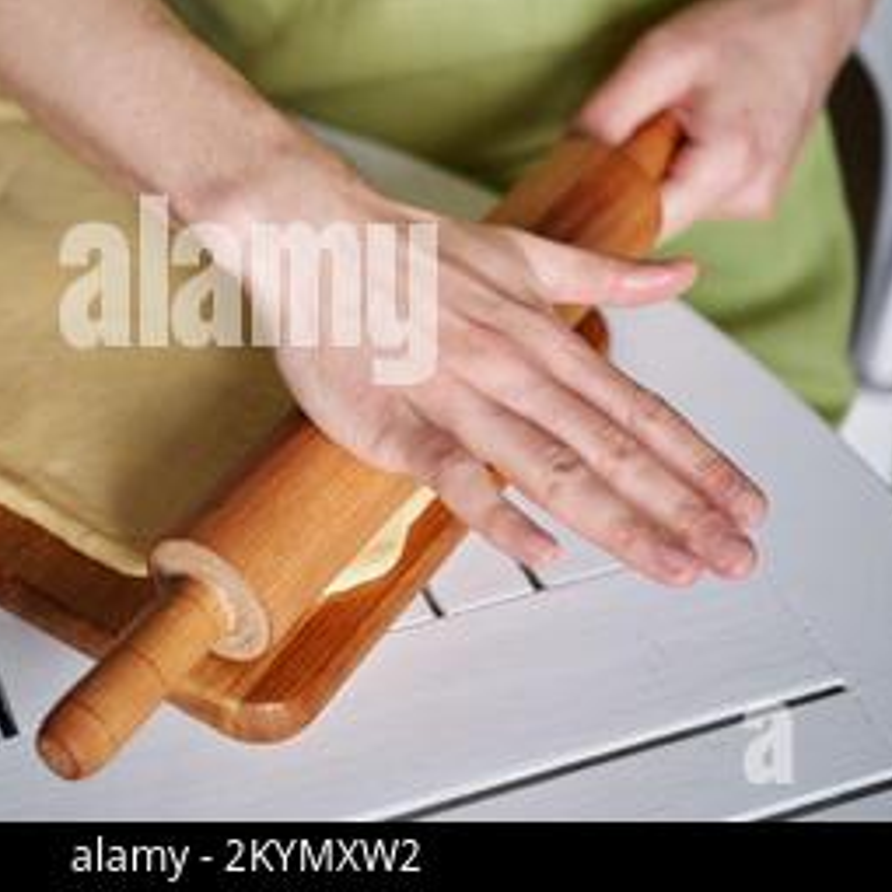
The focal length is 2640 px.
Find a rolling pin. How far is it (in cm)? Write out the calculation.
Location: (323, 487)
Edge pixels: (50, 767), (673, 124)
Span in the image = √((673 - 50)² + (767 - 124)²) = 895 px
Real span ≈ 29.0 cm
Distance = focal length · real span / span in the image = 2640 · 29.0 / 895 = 85.5 cm
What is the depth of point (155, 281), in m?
1.015
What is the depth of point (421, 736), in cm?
87.7
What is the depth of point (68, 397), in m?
0.956
